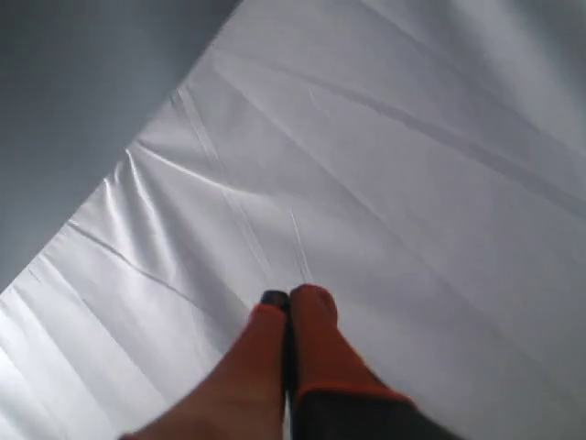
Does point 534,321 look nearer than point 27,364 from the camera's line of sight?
Yes

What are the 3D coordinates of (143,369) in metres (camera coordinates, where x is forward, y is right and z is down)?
(0.395, -0.129, 0.147)

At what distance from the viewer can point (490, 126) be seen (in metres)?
0.332

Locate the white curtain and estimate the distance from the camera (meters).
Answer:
(366, 183), 0.356 meters

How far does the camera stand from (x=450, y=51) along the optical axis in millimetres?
340

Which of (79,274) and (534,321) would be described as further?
(79,274)

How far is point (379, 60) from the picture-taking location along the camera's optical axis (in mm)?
358

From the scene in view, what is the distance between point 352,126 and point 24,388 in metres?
0.393

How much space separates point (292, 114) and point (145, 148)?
0.456 feet

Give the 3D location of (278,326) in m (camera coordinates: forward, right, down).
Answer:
(0.095, -0.003, 0.026)

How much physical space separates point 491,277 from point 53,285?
0.382 metres

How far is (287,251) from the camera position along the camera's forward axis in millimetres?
375

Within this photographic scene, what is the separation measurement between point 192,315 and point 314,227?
130mm

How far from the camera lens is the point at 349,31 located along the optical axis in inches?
14.43

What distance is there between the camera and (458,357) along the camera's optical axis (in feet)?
1.084

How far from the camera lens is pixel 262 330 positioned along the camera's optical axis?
92 mm

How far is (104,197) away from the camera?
41.5 centimetres
